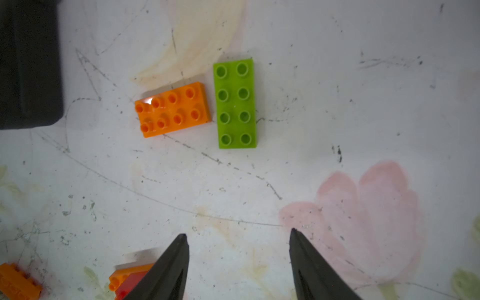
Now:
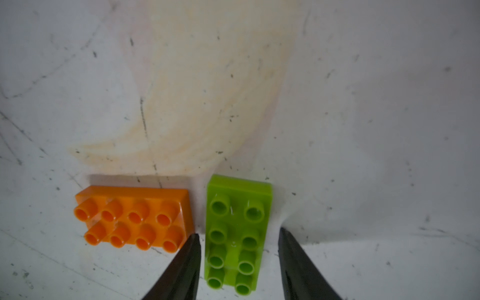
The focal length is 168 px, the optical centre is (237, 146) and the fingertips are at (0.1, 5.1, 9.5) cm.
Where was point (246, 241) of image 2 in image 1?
[241, 93]
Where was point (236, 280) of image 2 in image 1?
[239, 130]
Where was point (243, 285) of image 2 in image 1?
[245, 134]
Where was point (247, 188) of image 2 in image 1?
[238, 60]
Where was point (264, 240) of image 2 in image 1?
[254, 92]
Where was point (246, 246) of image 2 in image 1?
[241, 97]
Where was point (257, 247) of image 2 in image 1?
[248, 97]
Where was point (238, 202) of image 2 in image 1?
[232, 65]
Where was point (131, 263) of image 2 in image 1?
[169, 165]
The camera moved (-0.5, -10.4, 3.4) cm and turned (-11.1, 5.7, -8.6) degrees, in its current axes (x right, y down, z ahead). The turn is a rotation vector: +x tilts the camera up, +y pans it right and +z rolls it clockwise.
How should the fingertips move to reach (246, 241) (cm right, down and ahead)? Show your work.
In image 1: (241, 93)
Lens distortion: small
Corrected for the turn = (241, 93) rotated by (11.1, -5.7, 8.6) degrees = (235, 54)
Parallax in y = 54 - 241 = -187 px
Pixels from centre = 54 - 146 = -92 px
Depth = (focal length * move down - pixels from centre * move ahead) / parallax = (168 * (-10.4) - (-92) * 3.4) / (-187) = (-1747.2 - (-312.8)) / (-187) = -1434.4 / (-187) = 7.7 cm
Right of the camera ≈ 0.4 cm
Down from the camera ≈ 4.1 cm
Offset = (right, down, depth) - fingertips = (0.4, 4.1, 7.7) - (0.1, 5.1, 9.5) = (0.3, -1.0, -1.8) cm
If I closed now, would that point be between the fingertips? maybe
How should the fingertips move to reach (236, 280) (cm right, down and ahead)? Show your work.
In image 1: (239, 130)
Lens distortion: small
Corrected for the turn = (239, 130) rotated by (11.1, -5.7, 8.6) degrees = (227, 95)
Parallax in y = 95 - 280 = -185 px
Pixels from centre = 95 - 146 = -51 px
Depth = (focal length * move down - pixels from centre * move ahead) / parallax = (168 * (-10.4) - (-51) * 3.4) / (-185) = (-1747.2 - (-173.4)) / (-185) = -1573.8 / (-185) = 8.5 cm
Right of the camera ≈ -0.1 cm
Down from the camera ≈ 6.3 cm
Offset = (right, down, depth) - fingertips = (-0.1, 6.3, 8.5) - (0.1, 5.1, 9.5) = (-0.2, 1.2, -1.0) cm
If I closed now, would that point be between the fingertips? yes
